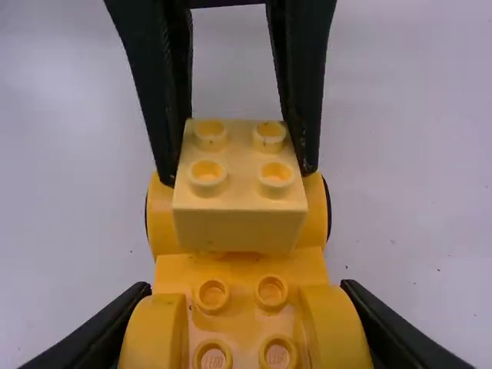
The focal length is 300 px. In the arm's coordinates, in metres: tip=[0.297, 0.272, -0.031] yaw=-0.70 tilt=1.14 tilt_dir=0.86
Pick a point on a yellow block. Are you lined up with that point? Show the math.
Yellow block: pixel (240, 200)
Where the gripper would land if lowered vertically: (249, 298)
Gap right in the image ≈ -0.003 m
Gap up in the image ≈ 0.011 m
Image right, in the arm's axes = (cos(yaw), sin(yaw)) = (cos(-0.70), sin(-0.70)) = (0.765, -0.644)
Image up, in the arm's axes = (-sin(yaw), cos(yaw)) = (0.644, 0.765)
Move = gap right × image right + gap up × image up = -0.003 × (0.765, -0.644) + 0.011 × (0.644, 0.765) = (0.005, 0.010) m
Target = tip + move = (0.297, 0.272) + (0.005, 0.010) = (0.302, 0.282) m
Length of the move = √(0.005² + 0.010²) = 0.011 m
Lined up (within 0.02 m)? 0.011 < 0.02, so yes
